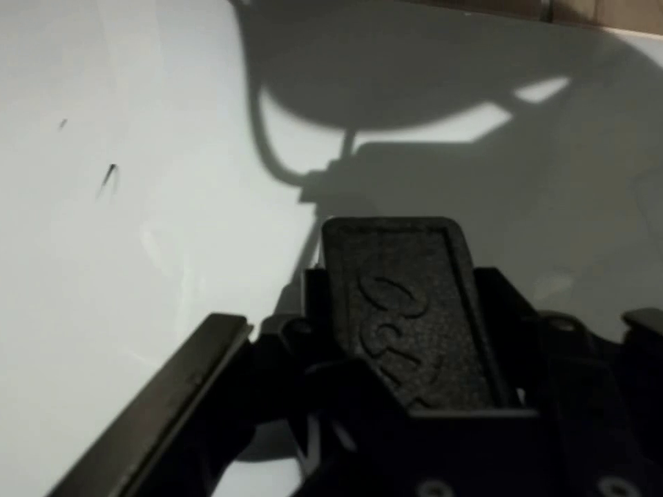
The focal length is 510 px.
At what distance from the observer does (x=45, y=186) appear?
27.6 centimetres

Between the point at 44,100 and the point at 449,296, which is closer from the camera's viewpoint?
the point at 449,296

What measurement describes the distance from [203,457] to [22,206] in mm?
230

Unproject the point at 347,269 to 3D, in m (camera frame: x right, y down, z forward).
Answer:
(0.005, 0.006, 0.154)

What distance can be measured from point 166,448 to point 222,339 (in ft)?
0.11

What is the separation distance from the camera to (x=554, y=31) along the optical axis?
43.6 centimetres

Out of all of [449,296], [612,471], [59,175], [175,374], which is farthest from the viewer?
[59,175]

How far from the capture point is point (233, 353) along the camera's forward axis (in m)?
0.11

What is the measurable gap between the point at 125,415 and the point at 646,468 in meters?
0.08

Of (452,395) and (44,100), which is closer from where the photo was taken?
(452,395)

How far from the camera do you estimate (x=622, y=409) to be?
0.09 metres

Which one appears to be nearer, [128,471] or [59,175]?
[128,471]

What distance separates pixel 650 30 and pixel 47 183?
484 millimetres

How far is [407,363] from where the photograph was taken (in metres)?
0.14

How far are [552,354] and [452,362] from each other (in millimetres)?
31

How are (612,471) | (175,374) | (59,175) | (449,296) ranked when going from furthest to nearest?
(59,175)
(449,296)
(175,374)
(612,471)

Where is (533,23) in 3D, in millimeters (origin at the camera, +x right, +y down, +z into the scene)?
(174, -195, 443)

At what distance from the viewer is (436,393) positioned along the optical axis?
0.13 meters

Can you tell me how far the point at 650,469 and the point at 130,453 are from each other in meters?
0.08

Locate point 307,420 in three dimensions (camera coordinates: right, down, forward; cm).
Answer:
(-0.5, 3.8, 11.0)

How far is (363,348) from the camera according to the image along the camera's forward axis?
13.7 cm

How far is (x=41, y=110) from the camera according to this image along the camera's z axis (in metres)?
0.31

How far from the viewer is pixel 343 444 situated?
87mm
